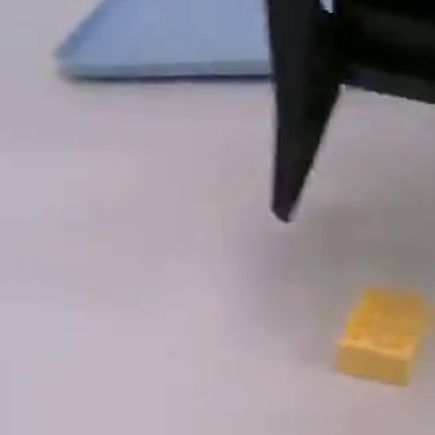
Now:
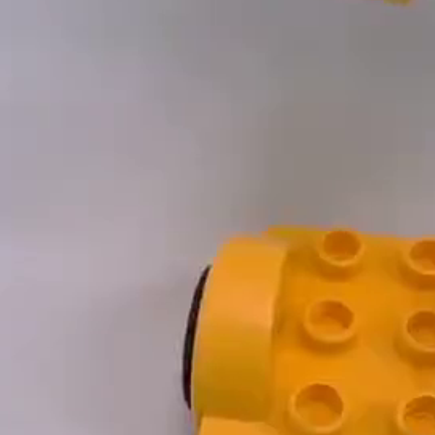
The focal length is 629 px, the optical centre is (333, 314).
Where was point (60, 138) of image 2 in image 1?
[197, 374]
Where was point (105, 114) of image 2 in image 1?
[221, 355]
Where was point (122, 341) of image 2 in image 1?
out of view
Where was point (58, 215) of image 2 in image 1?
[202, 427]
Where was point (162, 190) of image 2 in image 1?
[260, 407]
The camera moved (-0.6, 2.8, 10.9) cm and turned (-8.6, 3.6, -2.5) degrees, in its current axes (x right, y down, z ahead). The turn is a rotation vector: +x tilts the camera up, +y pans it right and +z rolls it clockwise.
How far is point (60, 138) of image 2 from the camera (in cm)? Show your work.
Match in image 1: (197, 374)
Lens distortion: small
Without the rotation = (197, 374) rotated by (8.6, -3.6, 2.5) degrees = (155, 273)
Shift in y = 273 - 138 = 135 px
Pixels from centre = 273 - 314 = -41 px
Depth = (focal length * move down - pixels from centre * move ahead) / shift = (629 * 2.8 - (-41) * 10.9) / 135 = (1761.2 - (-446.9)) / 135 = 2208.1 / 135 = 16.4 cm
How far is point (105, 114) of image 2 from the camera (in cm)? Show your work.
Match in image 1: (221, 355)
Lens distortion: small
Without the rotation = (221, 355) rotated by (8.6, -3.6, 2.5) degrees = (180, 254)
Shift in y = 254 - 114 = 140 px
Pixels from centre = 254 - 314 = -60 px
Depth = (focal length * move down - pixels from centre * move ahead) / shift = (629 * 2.8 - (-60) * 10.9) / 140 = (1761.2 - (-654)) / 140 = 2415.2 / 140 = 17.3 cm
